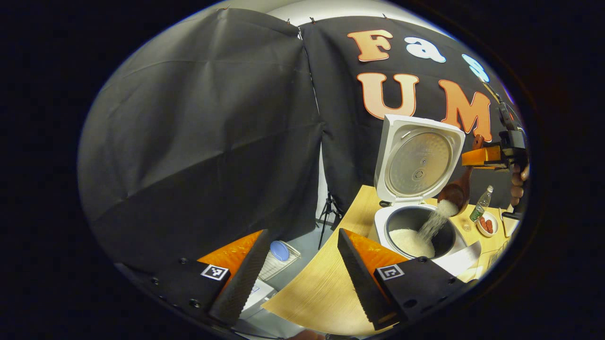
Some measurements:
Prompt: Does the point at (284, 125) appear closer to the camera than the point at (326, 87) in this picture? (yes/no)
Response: Yes

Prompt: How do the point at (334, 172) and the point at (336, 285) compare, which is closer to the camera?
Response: The point at (336, 285)

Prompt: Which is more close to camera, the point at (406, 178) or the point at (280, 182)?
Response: The point at (406, 178)

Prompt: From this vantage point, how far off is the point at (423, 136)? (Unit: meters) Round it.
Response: Around 0.24 meters

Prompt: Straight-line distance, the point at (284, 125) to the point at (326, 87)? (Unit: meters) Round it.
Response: Around 0.44 meters

